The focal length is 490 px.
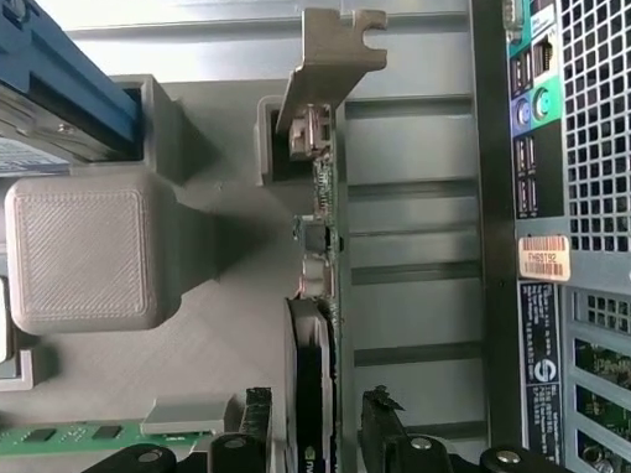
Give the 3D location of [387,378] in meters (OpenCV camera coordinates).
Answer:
(0.035, 0.069, 0.236)

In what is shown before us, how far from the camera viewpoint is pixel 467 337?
237 mm

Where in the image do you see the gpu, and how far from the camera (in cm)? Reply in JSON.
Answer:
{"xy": [312, 362], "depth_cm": 15.2}

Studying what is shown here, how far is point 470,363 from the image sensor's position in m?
0.237

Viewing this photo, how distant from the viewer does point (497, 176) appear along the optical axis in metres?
0.223

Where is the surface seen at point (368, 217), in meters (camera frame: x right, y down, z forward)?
(0.025, -0.009, 0.236)

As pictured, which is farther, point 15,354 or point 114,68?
point 114,68

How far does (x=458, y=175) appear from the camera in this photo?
23.8cm

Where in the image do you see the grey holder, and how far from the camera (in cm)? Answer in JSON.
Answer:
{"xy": [94, 255], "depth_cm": 8.5}

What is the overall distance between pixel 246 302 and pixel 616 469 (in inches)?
7.39

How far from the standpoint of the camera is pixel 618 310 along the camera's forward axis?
0.622ft

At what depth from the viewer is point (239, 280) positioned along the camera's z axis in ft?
0.743

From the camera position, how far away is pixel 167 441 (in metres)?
0.198

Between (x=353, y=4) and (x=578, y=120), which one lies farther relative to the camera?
(x=353, y=4)

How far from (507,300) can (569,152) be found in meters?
0.073

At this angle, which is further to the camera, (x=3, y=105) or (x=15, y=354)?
(x=15, y=354)

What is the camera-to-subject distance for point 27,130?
13.7cm

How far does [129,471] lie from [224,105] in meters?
0.174

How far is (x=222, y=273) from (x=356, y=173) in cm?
7.9
